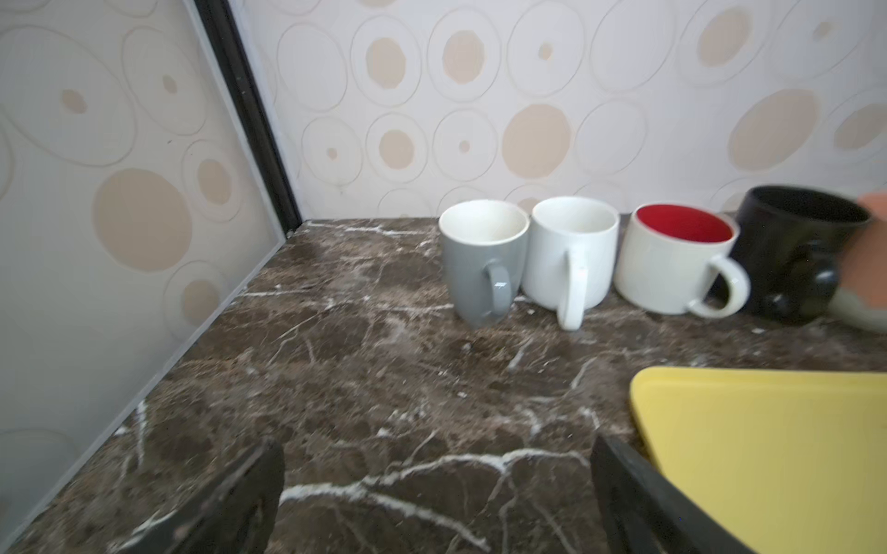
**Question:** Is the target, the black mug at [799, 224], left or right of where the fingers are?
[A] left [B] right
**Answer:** [B] right

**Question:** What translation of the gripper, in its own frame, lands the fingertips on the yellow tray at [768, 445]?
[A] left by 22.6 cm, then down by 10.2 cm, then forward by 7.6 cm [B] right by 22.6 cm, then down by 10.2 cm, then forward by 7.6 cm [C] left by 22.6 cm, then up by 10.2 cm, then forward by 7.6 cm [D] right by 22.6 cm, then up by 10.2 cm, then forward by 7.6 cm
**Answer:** [B] right by 22.6 cm, then down by 10.2 cm, then forward by 7.6 cm

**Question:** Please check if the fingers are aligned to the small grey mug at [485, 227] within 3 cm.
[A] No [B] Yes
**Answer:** [A] No

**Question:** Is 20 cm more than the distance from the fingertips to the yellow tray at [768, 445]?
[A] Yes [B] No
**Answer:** [B] No

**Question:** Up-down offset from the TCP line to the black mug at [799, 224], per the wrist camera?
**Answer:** Up by 1.0 cm.

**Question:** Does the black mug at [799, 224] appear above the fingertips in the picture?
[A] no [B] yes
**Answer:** [B] yes

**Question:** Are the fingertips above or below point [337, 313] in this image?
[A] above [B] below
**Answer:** [B] below

